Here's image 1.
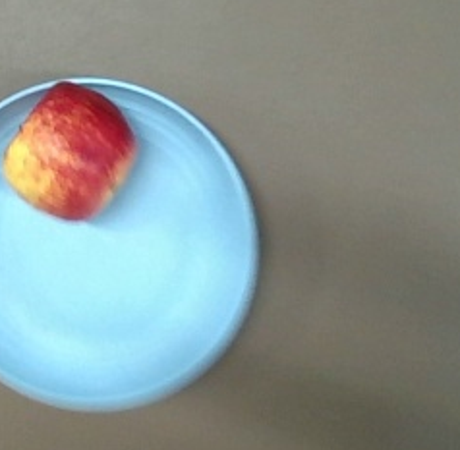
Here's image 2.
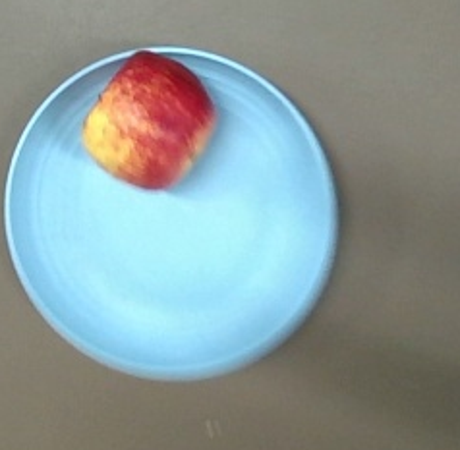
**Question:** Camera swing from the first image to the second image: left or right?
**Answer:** left

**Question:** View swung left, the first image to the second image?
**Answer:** yes

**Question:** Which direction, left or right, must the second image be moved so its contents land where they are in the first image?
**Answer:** left

